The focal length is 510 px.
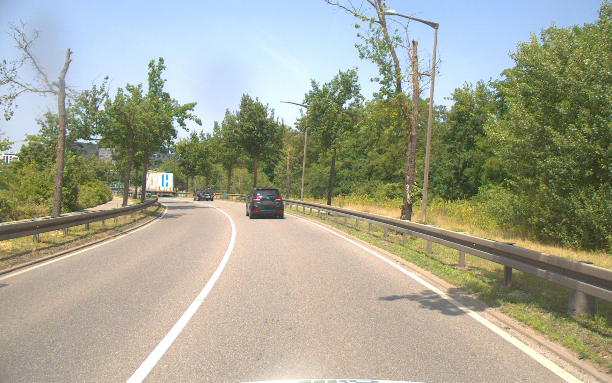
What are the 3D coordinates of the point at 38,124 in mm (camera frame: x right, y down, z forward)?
(-18798, -4166, 35530)

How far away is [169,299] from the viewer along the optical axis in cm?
743

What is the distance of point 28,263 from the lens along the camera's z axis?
10362 millimetres

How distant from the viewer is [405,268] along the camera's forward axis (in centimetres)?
1034

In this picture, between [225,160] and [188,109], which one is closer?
[188,109]

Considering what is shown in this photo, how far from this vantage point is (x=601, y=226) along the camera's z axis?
13.7 m

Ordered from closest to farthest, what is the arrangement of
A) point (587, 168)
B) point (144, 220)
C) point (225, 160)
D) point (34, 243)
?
point (34, 243)
point (587, 168)
point (144, 220)
point (225, 160)

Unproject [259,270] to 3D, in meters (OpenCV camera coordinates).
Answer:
(-1.01, 1.53, 10.09)

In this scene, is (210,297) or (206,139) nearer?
(210,297)

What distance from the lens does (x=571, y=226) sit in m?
15.1

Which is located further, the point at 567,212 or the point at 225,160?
the point at 225,160

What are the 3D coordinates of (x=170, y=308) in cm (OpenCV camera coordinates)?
(-185, 151, 680)

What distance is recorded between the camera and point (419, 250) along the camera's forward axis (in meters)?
12.9

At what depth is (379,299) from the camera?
7.37 meters

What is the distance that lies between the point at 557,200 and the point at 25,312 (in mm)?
14534

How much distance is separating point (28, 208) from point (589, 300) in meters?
22.3

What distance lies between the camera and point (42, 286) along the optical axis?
8.45m

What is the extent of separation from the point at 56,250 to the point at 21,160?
4214cm

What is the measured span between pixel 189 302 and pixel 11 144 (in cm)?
1815

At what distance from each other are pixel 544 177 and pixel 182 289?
12.4 m

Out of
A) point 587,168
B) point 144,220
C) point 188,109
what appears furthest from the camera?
point 188,109

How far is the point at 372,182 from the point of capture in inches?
2074

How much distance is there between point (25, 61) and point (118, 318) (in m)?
12.6
